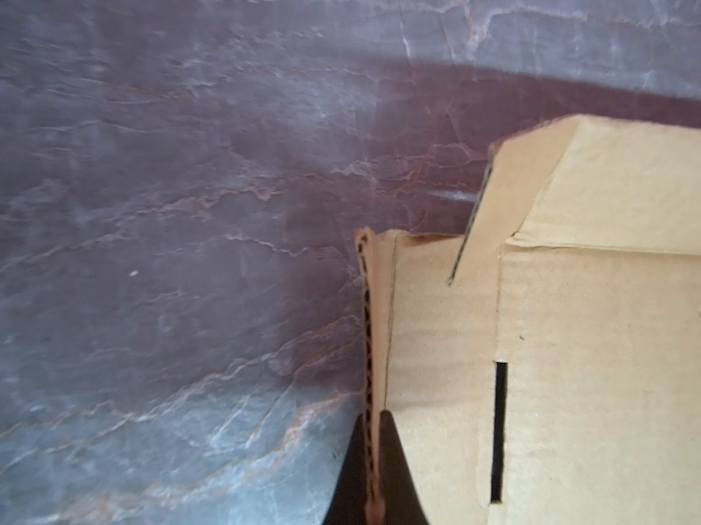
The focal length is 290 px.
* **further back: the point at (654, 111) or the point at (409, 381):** The point at (654, 111)
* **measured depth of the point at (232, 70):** 140 mm
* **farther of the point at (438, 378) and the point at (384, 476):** The point at (438, 378)
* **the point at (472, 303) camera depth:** 125 mm
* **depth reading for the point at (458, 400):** 123 mm
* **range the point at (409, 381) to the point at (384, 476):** 56 mm
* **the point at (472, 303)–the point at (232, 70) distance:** 147 mm
